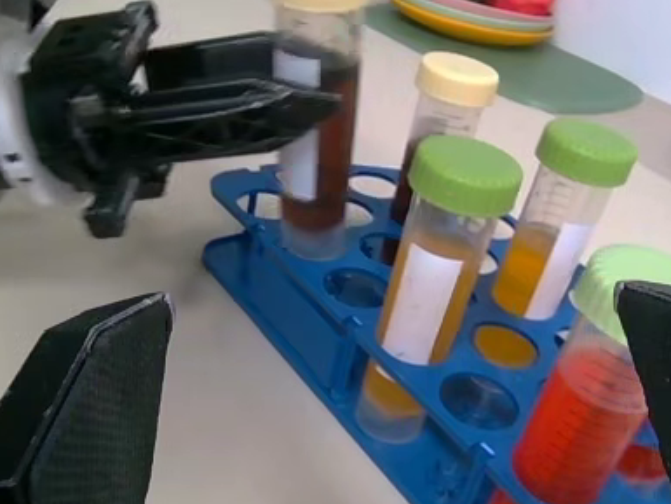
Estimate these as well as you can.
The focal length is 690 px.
1. How far does pixel (612, 61) lie from the point of view of this shot? No need to be exact. Reply in plain English.
Maybe 31 inches.
2. Compare the depth of pixel (373, 351) and pixel (115, 379). Which is farther? Reply in plain English.
Pixel (373, 351) is deeper.
3. What's the distance from my viewpoint to pixel (474, 239)? No need to be exact. Reply in plain English.
8 inches or so.
